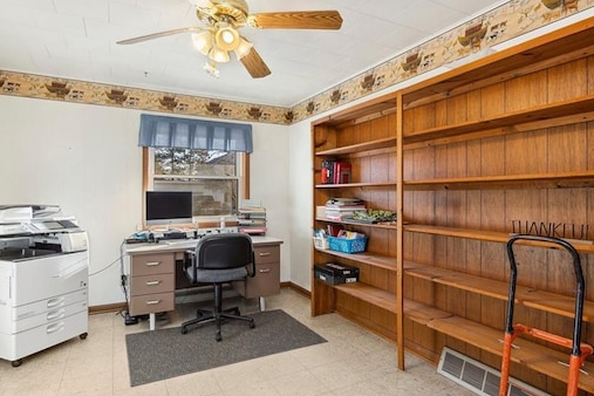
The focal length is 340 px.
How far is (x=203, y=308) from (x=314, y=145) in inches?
85.8

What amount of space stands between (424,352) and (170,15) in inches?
126

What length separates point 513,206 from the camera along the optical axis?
2.25 meters

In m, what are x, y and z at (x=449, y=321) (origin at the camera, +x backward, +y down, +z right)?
(-2.43, 0.87, 1.07)

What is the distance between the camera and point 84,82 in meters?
3.72

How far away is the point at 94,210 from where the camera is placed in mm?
3737

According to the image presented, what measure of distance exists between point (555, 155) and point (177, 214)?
11.3 ft

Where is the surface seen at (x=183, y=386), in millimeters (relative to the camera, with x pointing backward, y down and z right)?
(-2345, 1296, -784)

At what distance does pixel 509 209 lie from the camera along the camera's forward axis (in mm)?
2280

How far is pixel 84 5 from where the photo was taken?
227 centimetres

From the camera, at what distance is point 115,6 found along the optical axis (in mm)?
2291

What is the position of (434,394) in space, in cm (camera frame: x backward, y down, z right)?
(-227, 129, 90)

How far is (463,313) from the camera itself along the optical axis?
2.55 m

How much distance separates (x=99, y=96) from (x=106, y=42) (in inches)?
45.0

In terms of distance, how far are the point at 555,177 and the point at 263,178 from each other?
11.3ft

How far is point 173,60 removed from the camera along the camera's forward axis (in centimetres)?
320

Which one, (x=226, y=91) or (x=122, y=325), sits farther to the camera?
(x=226, y=91)

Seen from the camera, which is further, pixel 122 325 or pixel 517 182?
pixel 122 325

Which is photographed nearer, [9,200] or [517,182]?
[517,182]

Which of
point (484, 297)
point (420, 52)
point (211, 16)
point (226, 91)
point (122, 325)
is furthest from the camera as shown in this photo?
point (226, 91)

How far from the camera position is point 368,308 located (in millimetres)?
3404

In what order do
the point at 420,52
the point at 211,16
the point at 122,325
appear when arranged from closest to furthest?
the point at 211,16 → the point at 420,52 → the point at 122,325

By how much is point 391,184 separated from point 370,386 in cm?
155
